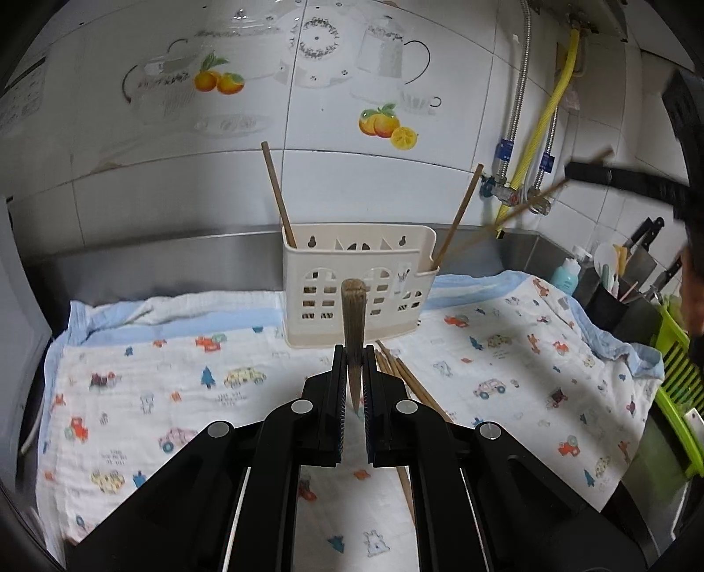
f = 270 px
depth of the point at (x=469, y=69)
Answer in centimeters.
The distance between the lens and the point at (x=469, y=69) is 31.7cm.
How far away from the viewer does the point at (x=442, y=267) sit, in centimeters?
Looking through the camera, the point at (x=442, y=267) is about 51.7cm away.
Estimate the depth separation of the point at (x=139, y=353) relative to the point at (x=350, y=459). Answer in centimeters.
The camera's distance to the point at (x=139, y=353) is greater than its distance to the point at (x=350, y=459) by 4.1cm.
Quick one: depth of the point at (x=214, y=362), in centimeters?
The camera is separated from the point at (x=214, y=362) by 29.0cm.
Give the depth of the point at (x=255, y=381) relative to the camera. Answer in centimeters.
The distance from the camera to the point at (x=255, y=381) is 28.2cm.
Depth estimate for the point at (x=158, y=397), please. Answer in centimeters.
The range from the camera to the point at (x=158, y=397) is 22.8cm.
